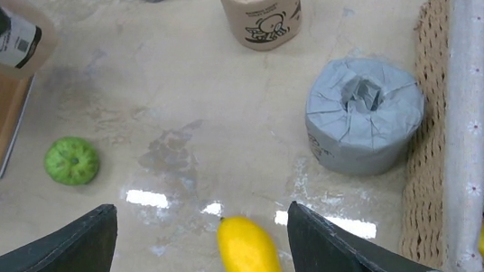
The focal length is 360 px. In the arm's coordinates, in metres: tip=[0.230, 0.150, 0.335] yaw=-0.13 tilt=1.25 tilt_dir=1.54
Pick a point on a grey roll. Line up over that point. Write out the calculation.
Grey roll: pixel (364, 113)
Spot straight below the gripper: (278, 268)
Gap right in the image: about 0.103 m
Gap up in the image: about 0.138 m
Image right, in the arm's axes = (cos(yaw), sin(yaw)) = (cos(-0.13), sin(-0.13)) = (0.992, -0.130)
Image up, in the arm's axes = (-sin(yaw), cos(yaw)) = (0.130, 0.992)
Move = gap right * image right + gap up * image up = 0.103 * (0.992, -0.130) + 0.138 * (0.130, 0.992) = (0.120, 0.124) m
Goal = tip + move = (0.230, 0.150) + (0.120, 0.124) = (0.350, 0.274) m
Length of the move = sqrt(0.120^2 + 0.124^2) = 0.173 m
Already lined up (within 0.02 m)? 0.173 >= 0.02, so no
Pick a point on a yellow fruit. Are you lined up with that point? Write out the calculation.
Yellow fruit: pixel (251, 262)
Spot straight below the gripper: (278, 268)
Gap right in the image: about -0.028 m
Gap up in the image: about 0.006 m
Image right, in the arm's axes = (cos(yaw), sin(yaw)) = (cos(-0.13), sin(-0.13)) = (0.992, -0.130)
Image up, in the arm's axes = (-sin(yaw), cos(yaw)) = (0.130, 0.992)
Move = gap right * image right + gap up * image up = -0.028 * (0.992, -0.130) + 0.006 * (0.130, 0.992) = (-0.027, 0.010) m
Goal = tip + move = (0.230, 0.150) + (-0.027, 0.010) = (0.203, 0.160) m
Length of the move = sqrt((-0.027)^2 + 0.010^2) = 0.029 m
Lined up (within 0.02 m)? 0.029 >= 0.02, so no
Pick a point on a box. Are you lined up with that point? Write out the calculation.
Box: pixel (436, 81)
Spot straight below the gripper: (278, 268)
Gap right in the image: about 0.182 m
Gap up in the image: about 0.176 m
Image right, in the arm's axes = (cos(yaw), sin(yaw)) = (cos(-0.13), sin(-0.13)) = (0.992, -0.130)
Image up, in the arm's axes = (-sin(yaw), cos(yaw)) = (0.130, 0.992)
Move = gap right * image right + gap up * image up = 0.182 * (0.992, -0.130) + 0.176 * (0.130, 0.992) = (0.203, 0.151) m
Goal = tip + move = (0.230, 0.150) + (0.203, 0.151) = (0.433, 0.301) m
Length of the move = sqrt(0.203^2 + 0.151^2) = 0.253 m
Lined up (within 0.02 m)? 0.253 >= 0.02, so no
